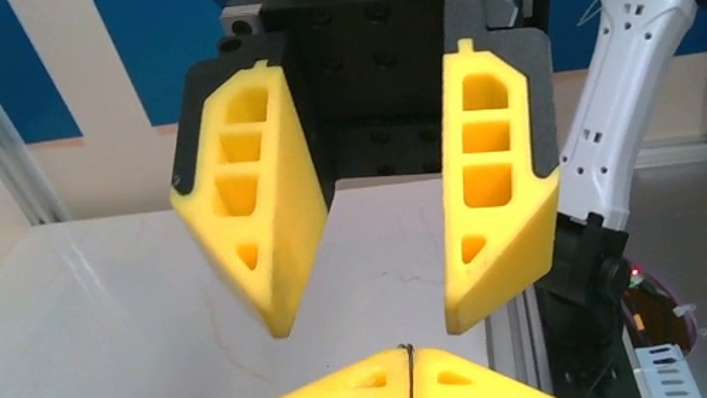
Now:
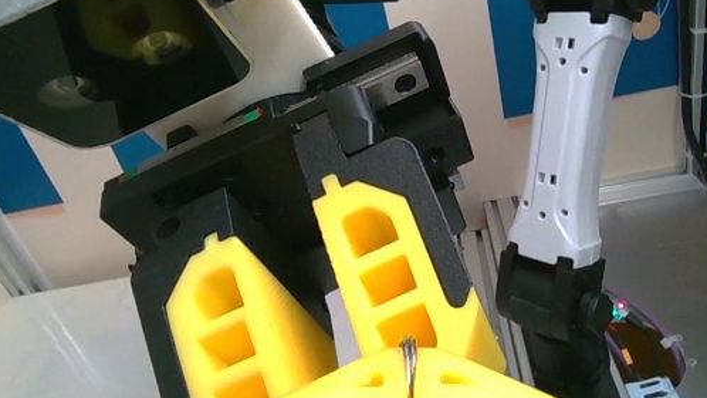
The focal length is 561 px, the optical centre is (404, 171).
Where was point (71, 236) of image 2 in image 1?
[90, 169]
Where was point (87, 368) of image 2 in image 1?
[105, 299]
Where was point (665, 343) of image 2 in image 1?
[677, 311]
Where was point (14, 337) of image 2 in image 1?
[35, 264]
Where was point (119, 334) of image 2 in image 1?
[137, 268]
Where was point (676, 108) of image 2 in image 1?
out of view
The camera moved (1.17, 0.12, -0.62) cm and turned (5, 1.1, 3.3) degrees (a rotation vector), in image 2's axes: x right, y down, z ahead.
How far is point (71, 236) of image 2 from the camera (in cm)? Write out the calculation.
Same point in image 1: (90, 169)
Lens distortion: small
With the camera's turn undone = (90, 169) rotated by (-5, -1.1, -3.3) degrees = (76, 237)
Parallax in x = 76 - 71 = 5 px, too small to triangulate
Estimated depth ≈ 85.5 cm
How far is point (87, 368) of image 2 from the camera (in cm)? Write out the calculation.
Same point in image 1: (105, 299)
Lens distortion: small
With the camera's turn undone = (105, 299) rotated by (-5, -1.1, -3.3) degrees = (93, 371)
Parallax in x = 93 - 87 = 6 px, too small to triangulate
Estimated depth ≈ 68.3 cm
